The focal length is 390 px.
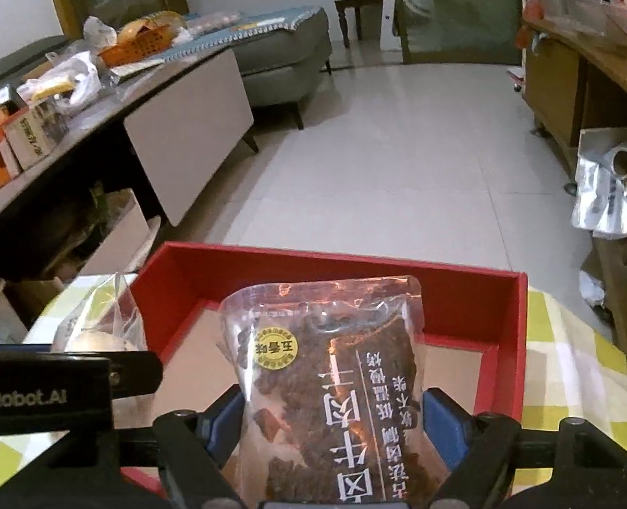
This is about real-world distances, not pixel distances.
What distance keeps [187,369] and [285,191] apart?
2.589 ft

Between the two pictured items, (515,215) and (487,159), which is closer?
(515,215)

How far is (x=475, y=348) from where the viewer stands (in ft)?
0.817

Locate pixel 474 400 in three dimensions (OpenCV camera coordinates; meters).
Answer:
(0.103, 0.091, 0.220)

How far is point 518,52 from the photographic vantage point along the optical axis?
176.5 centimetres

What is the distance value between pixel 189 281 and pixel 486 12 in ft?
7.290

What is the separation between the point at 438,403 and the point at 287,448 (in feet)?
0.163

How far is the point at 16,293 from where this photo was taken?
548mm

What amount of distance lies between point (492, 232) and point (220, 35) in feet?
3.635

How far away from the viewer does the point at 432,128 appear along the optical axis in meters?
1.202

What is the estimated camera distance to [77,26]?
6.705 ft

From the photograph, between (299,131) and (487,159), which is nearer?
(487,159)

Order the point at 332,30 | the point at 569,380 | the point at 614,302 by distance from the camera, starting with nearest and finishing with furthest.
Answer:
the point at 569,380 < the point at 614,302 < the point at 332,30

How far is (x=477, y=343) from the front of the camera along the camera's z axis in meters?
0.253

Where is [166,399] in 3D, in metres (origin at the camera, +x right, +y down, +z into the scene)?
(-0.116, 0.109, 0.272)

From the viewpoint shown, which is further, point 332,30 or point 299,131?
point 332,30

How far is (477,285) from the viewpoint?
0.229 meters

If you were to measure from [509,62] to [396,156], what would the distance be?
1.416 meters

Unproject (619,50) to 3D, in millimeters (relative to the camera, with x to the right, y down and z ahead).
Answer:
(550, -408, 477)

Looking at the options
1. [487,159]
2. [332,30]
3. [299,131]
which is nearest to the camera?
[487,159]

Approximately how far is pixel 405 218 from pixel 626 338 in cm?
55.0

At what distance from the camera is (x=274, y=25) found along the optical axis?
1094 mm

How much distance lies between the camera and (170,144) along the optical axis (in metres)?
0.790
